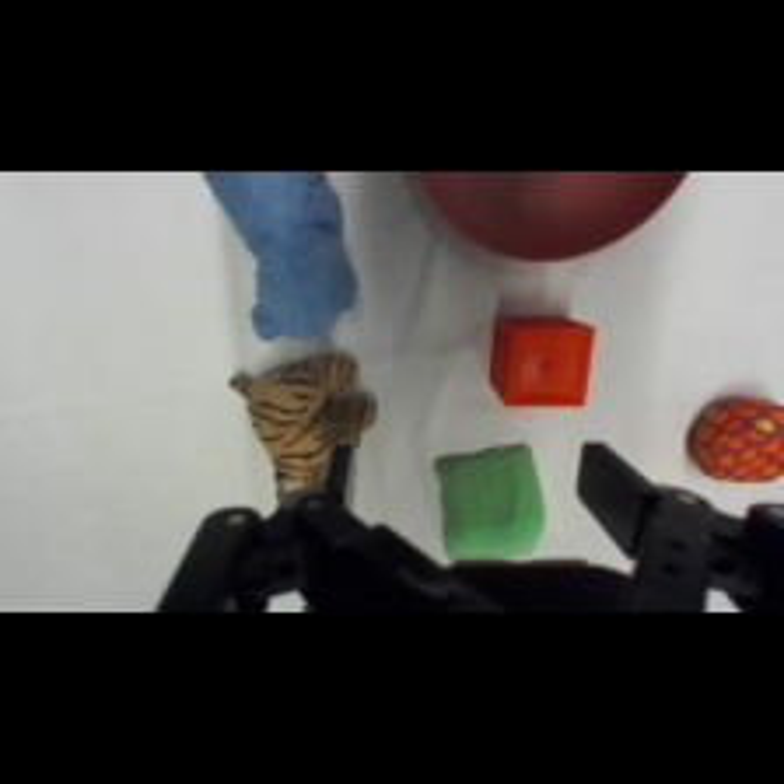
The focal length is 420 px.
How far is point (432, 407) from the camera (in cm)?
35.5
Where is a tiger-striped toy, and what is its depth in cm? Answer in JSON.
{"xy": [306, 418], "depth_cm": 29.7}
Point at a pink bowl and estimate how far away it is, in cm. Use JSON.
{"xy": [547, 208], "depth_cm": 30.1}
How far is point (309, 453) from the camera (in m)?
0.303
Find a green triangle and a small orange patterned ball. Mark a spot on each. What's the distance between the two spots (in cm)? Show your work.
Green triangle: at (488, 502), depth: about 33.8 cm
Small orange patterned ball: at (740, 439), depth: about 31.5 cm
Gap in the image plane: about 19.0 cm
Depth gap = 33.8 - 31.5 = 2.3 cm
Total distance = sqrt(gap in the image plane^2 + depth gap^2) = sqrt(19.0^2 + 2.3^2) = 19.1 cm
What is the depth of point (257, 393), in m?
0.307
